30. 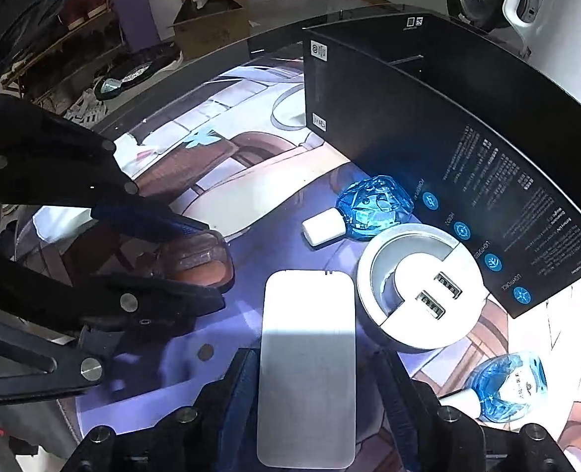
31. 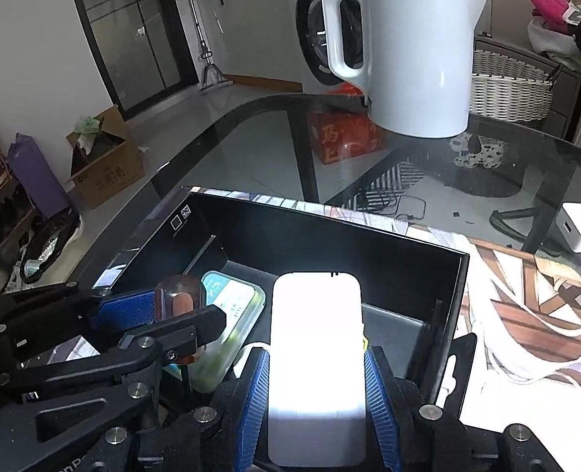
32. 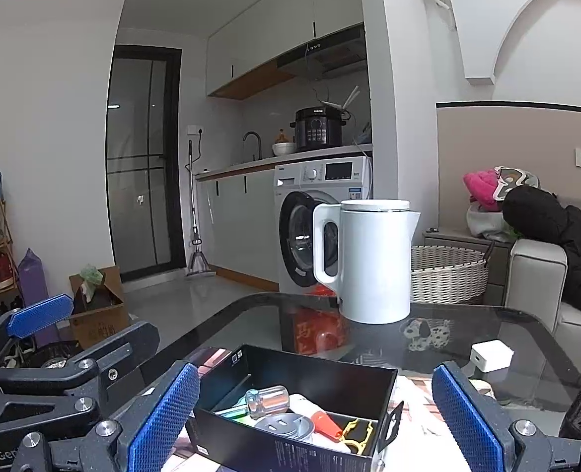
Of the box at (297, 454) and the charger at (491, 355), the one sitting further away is the charger.
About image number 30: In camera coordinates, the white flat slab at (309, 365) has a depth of 4.4 inches.
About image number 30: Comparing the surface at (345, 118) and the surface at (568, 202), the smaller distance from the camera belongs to the surface at (568, 202).
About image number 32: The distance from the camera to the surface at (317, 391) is 11.5 inches.
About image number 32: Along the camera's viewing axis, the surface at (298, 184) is 62.1 inches out.
